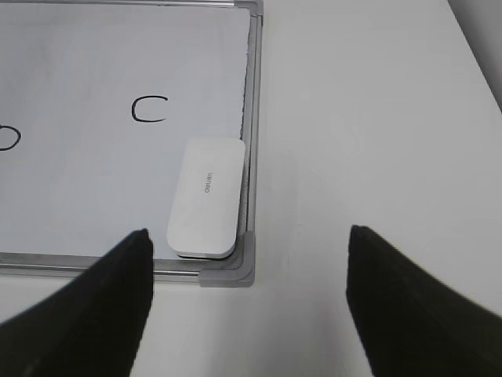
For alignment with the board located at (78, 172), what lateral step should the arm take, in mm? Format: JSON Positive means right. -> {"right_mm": -172}
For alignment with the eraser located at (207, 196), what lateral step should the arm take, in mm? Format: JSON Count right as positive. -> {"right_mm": -34}
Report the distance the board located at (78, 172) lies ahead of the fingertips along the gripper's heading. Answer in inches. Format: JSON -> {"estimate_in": 10.8}
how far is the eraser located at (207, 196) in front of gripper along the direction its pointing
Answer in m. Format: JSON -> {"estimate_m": 0.214}
